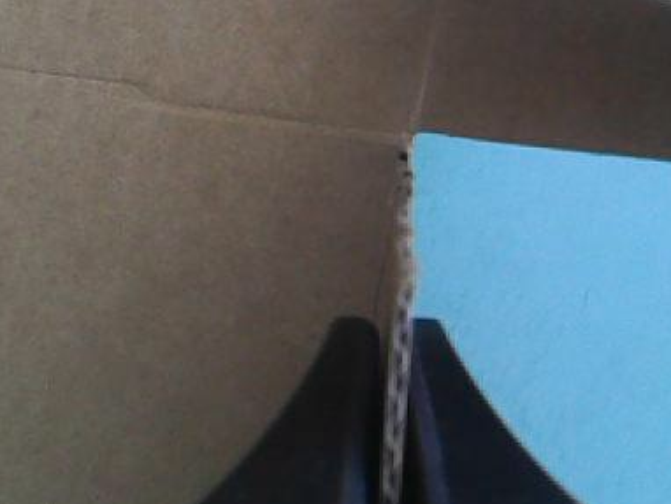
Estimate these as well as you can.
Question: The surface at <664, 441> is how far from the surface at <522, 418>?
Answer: I'd say 7.2 centimetres.

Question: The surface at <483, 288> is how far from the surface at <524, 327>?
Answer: I'd say 2.6 centimetres.

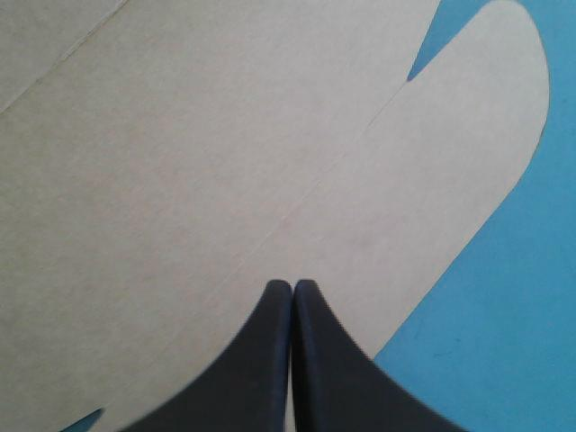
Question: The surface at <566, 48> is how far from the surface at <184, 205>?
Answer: I'd say 35.2 centimetres.

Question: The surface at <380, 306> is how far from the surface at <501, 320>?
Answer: I'd say 8.5 centimetres.

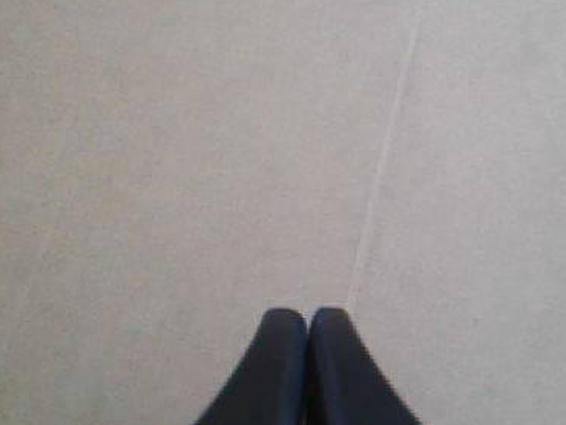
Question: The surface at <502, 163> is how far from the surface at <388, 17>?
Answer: I'd say 7.8 centimetres.

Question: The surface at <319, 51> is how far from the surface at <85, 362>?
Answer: I'd say 15.3 centimetres.

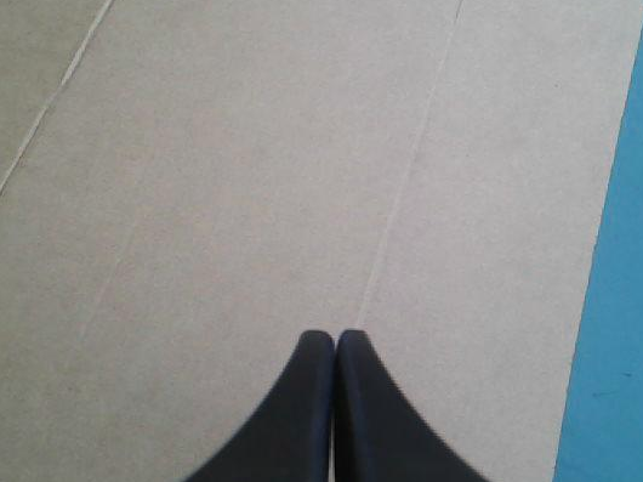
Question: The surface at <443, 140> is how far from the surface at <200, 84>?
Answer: I'd say 13.1 centimetres.

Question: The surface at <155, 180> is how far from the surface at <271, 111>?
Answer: I'd say 6.9 centimetres.

